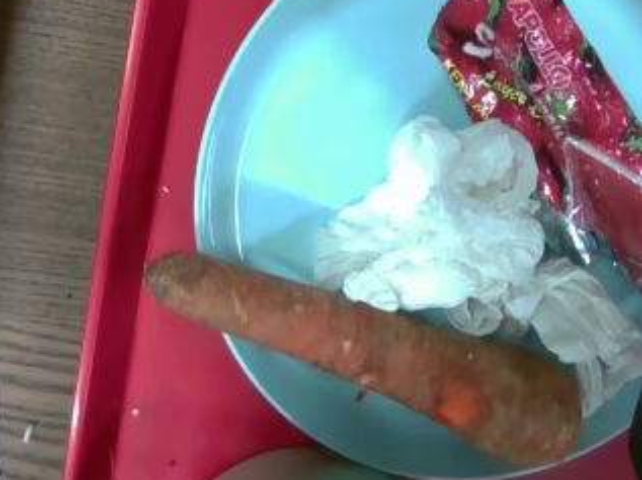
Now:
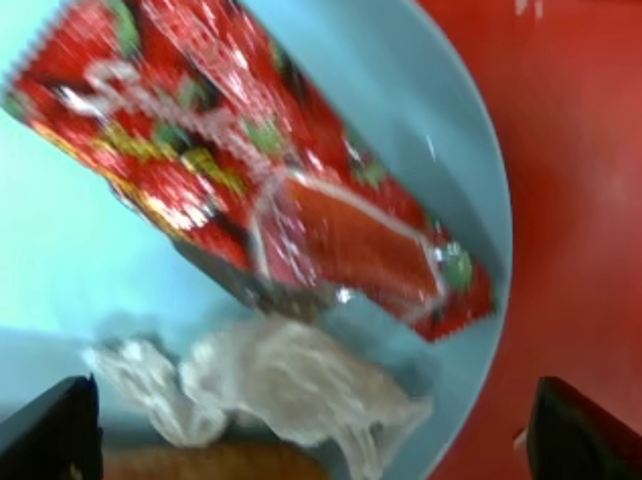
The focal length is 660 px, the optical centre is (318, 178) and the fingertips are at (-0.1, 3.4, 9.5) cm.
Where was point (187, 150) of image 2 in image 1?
[527, 102]
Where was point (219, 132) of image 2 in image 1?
[535, 97]
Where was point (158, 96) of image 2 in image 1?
[507, 59]
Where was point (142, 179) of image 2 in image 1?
[499, 115]
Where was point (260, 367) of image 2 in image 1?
[546, 295]
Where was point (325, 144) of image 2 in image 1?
[604, 120]
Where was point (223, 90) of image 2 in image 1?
[540, 67]
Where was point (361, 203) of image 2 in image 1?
[623, 169]
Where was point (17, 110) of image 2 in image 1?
[435, 44]
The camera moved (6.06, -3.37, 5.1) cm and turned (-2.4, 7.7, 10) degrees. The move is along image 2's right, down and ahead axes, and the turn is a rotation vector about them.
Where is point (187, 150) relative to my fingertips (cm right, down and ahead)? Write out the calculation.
Same point in image 1: (527, 102)
Lens distortion: small
Corrected for the turn = (527, 102) rotated by (2.4, -7.7, -10) degrees = (416, 50)
Shift in x = 416 - 187 = 229 px
Pixels from centre = 416 - 318 = 98 px
Depth = (focal length * move right - pixels from centre * move ahead) / shift = (660 * 6.06 - 98 * 5.1) / 229 = (3999.6 - 499.8) / 229 = 3499.8 / 229 = 15.3 cm
Right of the camera = (x - centre x) * depth / focal length = (187 - 318) * 15.3 / 660 = -3.0 cm
Down from the camera = (y - centre y) * depth / focal length = (150 - 178) * 15.3 / 660 = -0.6 cm
Offset = (right, down, depth) - fingertips = (-3.0, -0.6, 15.3) - (-0.1, 3.4, 9.5) = (-2.9, -4.0, 5.8) cm
Would closing now pinch that exact spot? no
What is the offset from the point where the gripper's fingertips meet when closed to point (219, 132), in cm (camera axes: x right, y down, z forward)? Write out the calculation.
Same point in image 1: (535, 97)
Lens distortion: small
Corrected for the turn = (535, 97) rotated by (2.4, -7.7, -10) degrees = (423, 44)
Shift in x = 423 - 219 = 204 px
Pixels from centre = 423 - 318 = 105 px
Depth = (focal length * move right - pixels from centre * move ahead) / shift = (660 * 6.06 - 105 * 5.1) / 204 = (3999.6 - 535.5) / 204 = 3464.1 / 204 = 17.0 cm
Right of the camera = (x - centre x) * depth / focal length = (219 - 318) * 17.0 / 660 = -2.5 cm
Down from the camera = (y - centre y) * depth / focal length = (132 - 178) * 17.0 / 660 = -1.2 cm
Offset = (right, down, depth) - fingertips = (-2.5, -1.2, 17.0) - (-0.1, 3.4, 9.5) = (-2.4, -4.6, 7.5) cm
Would closing now pinch that exact spot? no
